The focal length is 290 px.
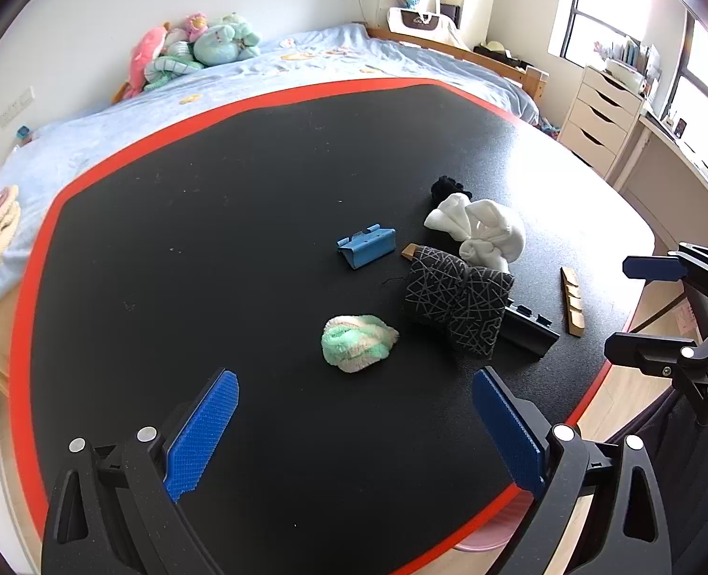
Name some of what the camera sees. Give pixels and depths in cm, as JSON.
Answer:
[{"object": "green-white wad", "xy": [359, 342], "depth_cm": 12.7}, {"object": "white cloth", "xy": [479, 231], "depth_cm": 15.3}, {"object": "blue clip", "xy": [367, 245], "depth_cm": 16.7}, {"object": "wooden strip", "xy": [573, 300], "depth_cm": 16.0}]

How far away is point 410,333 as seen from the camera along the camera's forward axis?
0.150m

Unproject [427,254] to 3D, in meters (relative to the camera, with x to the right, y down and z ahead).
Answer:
(0.035, -0.016, 0.136)

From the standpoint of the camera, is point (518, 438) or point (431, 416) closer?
point (518, 438)

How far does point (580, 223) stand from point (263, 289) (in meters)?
0.291

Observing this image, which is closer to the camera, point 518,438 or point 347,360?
point 518,438

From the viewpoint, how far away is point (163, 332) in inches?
5.58

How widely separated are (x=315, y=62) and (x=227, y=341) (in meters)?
1.010

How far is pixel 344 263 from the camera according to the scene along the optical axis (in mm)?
175

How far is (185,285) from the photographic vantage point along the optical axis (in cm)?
16.1

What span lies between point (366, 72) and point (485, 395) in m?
0.887

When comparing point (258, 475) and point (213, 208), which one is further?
point (213, 208)

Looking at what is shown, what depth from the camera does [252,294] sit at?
0.160m

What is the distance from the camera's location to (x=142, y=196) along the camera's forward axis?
0.216 meters

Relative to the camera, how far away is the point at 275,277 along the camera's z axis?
0.548 ft

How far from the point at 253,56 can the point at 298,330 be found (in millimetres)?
1286

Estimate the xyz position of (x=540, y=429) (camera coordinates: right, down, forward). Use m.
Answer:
(0.055, 0.041, 0.065)

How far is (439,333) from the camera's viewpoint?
15.0 centimetres
